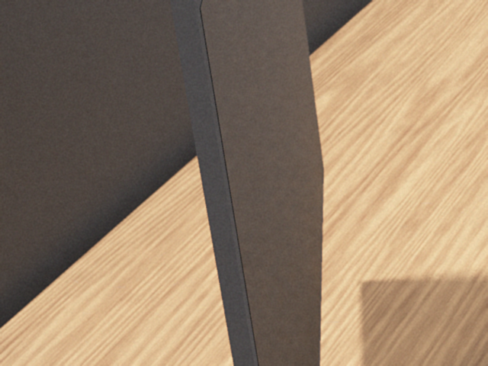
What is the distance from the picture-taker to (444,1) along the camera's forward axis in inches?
66.92

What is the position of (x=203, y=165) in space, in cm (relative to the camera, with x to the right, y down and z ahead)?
(-1.4, -0.6, 49.4)

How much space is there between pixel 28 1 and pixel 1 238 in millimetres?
201

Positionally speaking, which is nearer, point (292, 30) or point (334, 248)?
point (292, 30)

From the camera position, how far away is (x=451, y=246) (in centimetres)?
117.2

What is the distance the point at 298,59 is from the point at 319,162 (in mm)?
129

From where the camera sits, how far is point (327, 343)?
3.503ft

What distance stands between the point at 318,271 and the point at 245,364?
387mm

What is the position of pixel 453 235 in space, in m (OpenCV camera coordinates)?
(0.177, 0.044, 1.188)

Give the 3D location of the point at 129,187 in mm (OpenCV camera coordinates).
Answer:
(-110, 5, 1348)

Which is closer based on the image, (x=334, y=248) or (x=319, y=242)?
(x=319, y=242)

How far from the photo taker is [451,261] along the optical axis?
3.771 ft

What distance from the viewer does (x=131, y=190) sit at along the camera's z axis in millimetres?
1352

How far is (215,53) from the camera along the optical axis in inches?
19.83

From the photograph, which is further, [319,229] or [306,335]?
[319,229]

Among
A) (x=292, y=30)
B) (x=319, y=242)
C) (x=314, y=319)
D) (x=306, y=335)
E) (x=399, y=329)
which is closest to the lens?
(x=306, y=335)

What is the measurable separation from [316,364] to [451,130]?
592 millimetres

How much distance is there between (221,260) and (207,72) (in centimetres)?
7.2

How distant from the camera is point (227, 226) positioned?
1.656 feet

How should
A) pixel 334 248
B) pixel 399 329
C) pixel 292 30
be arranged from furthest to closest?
pixel 334 248, pixel 399 329, pixel 292 30

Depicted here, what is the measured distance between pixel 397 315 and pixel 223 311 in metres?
0.142

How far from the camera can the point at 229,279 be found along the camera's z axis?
51.5cm

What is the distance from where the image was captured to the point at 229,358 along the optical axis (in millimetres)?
1068
